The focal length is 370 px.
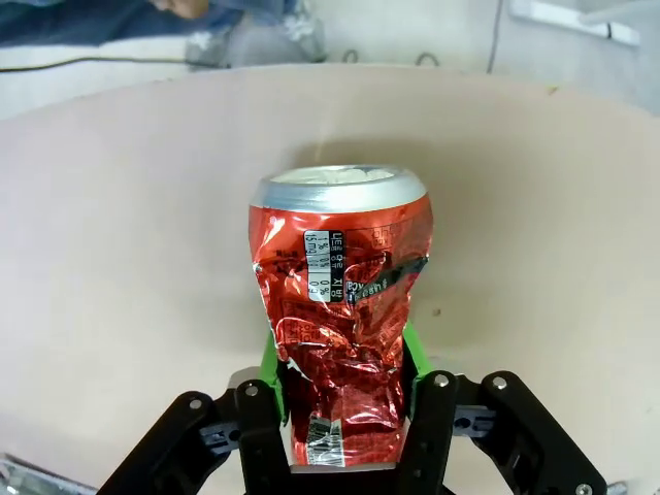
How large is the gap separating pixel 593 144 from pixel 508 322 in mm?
84

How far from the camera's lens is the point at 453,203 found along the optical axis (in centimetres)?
13.3

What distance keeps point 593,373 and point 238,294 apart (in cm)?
18.7

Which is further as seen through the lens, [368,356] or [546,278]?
[546,278]

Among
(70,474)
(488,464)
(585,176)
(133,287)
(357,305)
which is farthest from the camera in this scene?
(70,474)

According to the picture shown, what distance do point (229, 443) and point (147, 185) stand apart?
10.2cm

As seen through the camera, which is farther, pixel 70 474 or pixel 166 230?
pixel 70 474

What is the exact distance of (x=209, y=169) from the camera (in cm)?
13.4

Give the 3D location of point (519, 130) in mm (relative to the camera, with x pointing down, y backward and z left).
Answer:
(-46, -121, -70)

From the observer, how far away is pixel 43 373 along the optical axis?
0.189 metres

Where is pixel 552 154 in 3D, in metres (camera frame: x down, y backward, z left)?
(-0.038, -0.123, -0.085)

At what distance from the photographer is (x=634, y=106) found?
110 mm

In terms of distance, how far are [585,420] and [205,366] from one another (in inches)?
8.65

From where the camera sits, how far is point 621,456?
0.191m

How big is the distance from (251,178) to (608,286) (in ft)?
0.542

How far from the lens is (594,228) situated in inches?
5.19

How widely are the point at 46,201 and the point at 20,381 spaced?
16.2 centimetres

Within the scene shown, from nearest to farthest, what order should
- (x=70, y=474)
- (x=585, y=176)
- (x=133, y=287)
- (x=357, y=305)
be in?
1. (x=357, y=305)
2. (x=585, y=176)
3. (x=133, y=287)
4. (x=70, y=474)

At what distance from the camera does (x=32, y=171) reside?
13.8 centimetres

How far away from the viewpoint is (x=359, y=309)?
0.103 m

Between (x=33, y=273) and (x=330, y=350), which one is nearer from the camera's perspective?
(x=330, y=350)

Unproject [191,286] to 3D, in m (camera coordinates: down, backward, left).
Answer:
(0.014, -0.154, 0.059)

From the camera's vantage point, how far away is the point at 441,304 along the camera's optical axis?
0.149 metres
